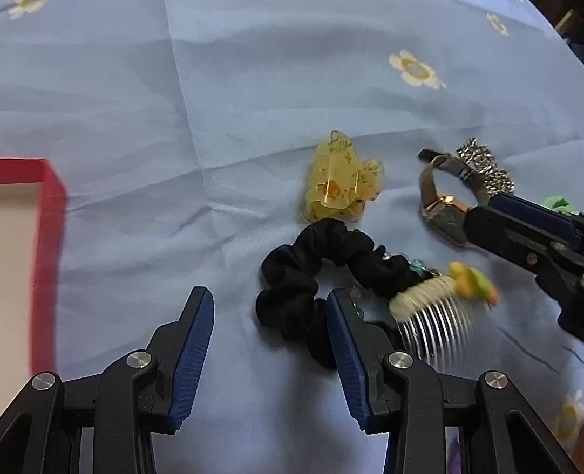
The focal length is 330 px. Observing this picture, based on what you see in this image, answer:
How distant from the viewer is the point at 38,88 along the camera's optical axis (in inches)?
5.52

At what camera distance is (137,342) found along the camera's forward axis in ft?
0.391

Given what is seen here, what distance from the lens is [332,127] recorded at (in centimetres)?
18.3

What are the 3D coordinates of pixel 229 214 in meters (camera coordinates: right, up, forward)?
(-0.028, 0.010, 0.149)

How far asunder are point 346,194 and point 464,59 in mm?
251

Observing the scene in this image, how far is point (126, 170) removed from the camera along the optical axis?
0.142m

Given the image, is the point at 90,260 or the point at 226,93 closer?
the point at 90,260

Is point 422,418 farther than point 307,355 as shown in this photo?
No

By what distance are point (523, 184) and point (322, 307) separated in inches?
8.38

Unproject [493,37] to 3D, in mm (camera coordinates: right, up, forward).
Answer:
(274, 256, 324)

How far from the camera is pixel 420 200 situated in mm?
184

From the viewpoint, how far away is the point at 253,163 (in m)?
0.161

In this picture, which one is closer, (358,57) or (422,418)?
(422,418)

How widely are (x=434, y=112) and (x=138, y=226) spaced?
0.690ft

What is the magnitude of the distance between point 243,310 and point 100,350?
0.206ft

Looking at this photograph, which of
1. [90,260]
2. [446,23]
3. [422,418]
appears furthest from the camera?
[446,23]

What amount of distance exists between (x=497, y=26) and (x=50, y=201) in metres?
0.558

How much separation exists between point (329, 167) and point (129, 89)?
117 millimetres

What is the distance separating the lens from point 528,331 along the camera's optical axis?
0.169 meters

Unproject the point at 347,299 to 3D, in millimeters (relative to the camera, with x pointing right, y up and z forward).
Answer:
(19, -22, 113)

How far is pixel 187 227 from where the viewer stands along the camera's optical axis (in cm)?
14.1

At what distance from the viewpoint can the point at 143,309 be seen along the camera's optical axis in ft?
0.408

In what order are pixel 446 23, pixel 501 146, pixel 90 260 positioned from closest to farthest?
pixel 90 260
pixel 501 146
pixel 446 23
